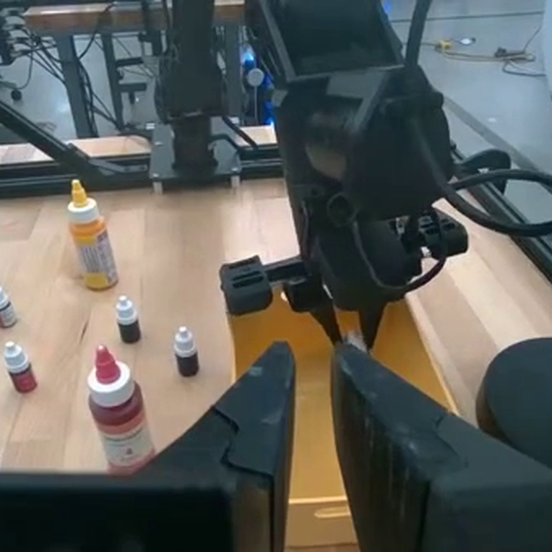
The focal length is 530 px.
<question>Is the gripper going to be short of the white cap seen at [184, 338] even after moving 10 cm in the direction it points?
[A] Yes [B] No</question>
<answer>A</answer>
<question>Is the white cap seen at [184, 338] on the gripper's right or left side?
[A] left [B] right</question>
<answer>A</answer>
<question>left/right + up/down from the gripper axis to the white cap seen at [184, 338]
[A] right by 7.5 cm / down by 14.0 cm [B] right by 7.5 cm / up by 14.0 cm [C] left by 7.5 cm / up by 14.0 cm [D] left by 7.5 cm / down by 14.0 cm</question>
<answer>D</answer>
